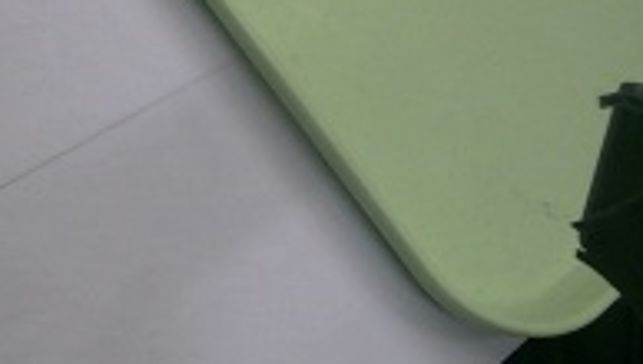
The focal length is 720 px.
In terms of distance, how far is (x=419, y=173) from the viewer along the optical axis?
8.11 inches

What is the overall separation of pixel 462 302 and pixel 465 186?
3.6 centimetres

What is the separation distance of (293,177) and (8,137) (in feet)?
0.25

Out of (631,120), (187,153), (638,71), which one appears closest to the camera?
(631,120)

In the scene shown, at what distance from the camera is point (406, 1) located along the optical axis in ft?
0.75

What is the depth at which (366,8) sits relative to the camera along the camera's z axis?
22.1 centimetres

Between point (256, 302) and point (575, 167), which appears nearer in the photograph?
point (256, 302)

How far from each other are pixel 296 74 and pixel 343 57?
0.053ft

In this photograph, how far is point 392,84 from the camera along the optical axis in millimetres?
214

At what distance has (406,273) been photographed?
19.8cm

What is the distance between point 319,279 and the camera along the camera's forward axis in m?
0.19

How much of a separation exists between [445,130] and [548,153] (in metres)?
0.03

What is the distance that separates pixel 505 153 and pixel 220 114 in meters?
0.08

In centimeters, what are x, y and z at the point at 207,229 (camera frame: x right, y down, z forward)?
(-2.9, 1.2, 18.0)

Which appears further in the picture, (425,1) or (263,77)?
(425,1)

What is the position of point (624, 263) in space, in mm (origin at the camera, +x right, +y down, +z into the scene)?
(35, 10, 92)

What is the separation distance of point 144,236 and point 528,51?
13.7cm

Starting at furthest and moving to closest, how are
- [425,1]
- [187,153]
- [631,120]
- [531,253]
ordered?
[425,1], [531,253], [187,153], [631,120]

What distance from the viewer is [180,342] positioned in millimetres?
167

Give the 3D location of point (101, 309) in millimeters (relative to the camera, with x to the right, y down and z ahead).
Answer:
(-52, 30, 162)

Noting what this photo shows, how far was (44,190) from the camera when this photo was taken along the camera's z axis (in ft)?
0.55

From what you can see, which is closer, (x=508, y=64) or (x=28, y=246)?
(x=28, y=246)

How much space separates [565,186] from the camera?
0.22 metres
